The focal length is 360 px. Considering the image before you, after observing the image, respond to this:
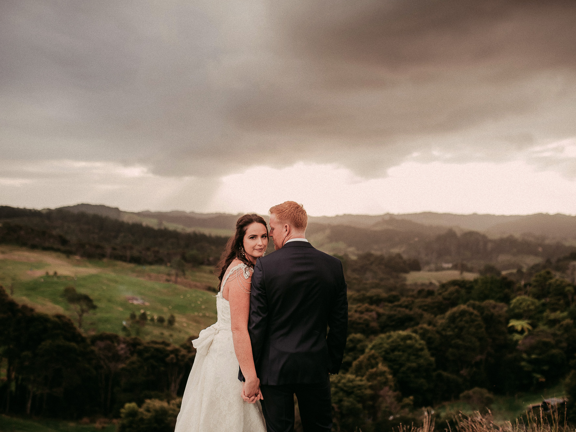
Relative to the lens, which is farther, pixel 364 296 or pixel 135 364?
pixel 364 296

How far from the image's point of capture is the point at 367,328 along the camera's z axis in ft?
145

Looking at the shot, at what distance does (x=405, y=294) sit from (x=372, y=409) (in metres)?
55.1

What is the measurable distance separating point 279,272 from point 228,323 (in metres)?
1.20

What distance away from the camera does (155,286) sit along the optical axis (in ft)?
250

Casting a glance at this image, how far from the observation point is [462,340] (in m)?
35.0

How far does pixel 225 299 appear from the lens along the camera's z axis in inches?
150

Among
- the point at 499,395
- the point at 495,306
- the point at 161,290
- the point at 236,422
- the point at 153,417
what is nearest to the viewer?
the point at 236,422

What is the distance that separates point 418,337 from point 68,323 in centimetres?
3713

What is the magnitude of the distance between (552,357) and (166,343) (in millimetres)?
39423

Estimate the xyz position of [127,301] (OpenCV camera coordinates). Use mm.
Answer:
(-28607, 15267, 65103)

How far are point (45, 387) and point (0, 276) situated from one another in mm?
45842

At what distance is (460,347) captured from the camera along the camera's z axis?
3475 centimetres

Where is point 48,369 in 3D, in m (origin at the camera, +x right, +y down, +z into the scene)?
(-22.26, 14.37, 34.30)

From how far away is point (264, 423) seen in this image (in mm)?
3802

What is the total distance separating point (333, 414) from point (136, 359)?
2293 centimetres

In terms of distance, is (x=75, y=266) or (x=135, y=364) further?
(x=75, y=266)

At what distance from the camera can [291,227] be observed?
11.1 feet

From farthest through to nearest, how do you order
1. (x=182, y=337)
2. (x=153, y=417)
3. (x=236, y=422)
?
(x=182, y=337)
(x=153, y=417)
(x=236, y=422)

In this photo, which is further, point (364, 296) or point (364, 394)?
point (364, 296)

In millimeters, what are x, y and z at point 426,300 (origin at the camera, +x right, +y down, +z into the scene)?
(20680, 12652, 53172)

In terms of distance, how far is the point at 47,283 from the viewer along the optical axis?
65.9m

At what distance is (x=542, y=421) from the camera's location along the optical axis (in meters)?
4.68
